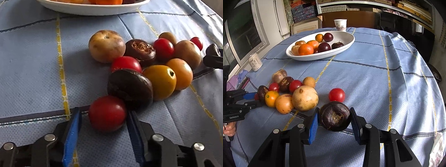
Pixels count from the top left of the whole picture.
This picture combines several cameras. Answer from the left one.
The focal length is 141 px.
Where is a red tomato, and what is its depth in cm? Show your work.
Position in the image: (107, 113)
Edges: (89, 119), (126, 108)
Span in the image = sqrt((126 - 89)^2 + (119 - 108)^2) = 39 px
Real span ≈ 3.1 cm
Depth = focal length * real span / span in the image = 141 * 3.1 / 39 = 11.2 cm
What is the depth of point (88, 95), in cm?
14.1
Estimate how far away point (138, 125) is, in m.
0.090
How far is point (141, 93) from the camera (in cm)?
10.8
